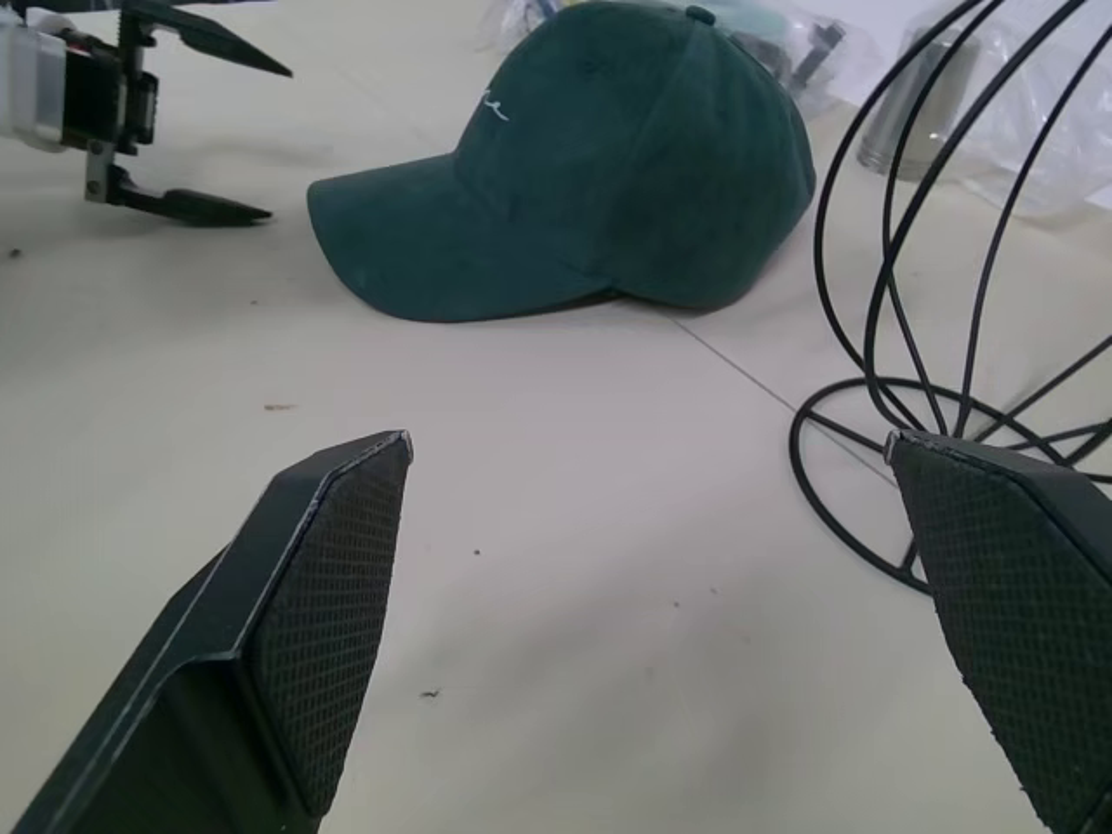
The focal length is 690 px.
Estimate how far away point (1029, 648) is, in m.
0.072
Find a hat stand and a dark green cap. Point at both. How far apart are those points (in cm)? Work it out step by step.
Hat stand: pixel (886, 391), depth ≈ 30.5 cm
Dark green cap: pixel (631, 160), depth ≈ 31.4 cm
Gap in the image plane ≈ 15.6 cm
Depth gap = 31.4 − 30.5 = 0.9 cm
Straight-line distance = √(gap in the image plane² + depth gap²) = √(15.6² + 0.9²) = 15.6 cm
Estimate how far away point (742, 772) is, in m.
0.176
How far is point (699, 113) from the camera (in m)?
0.312
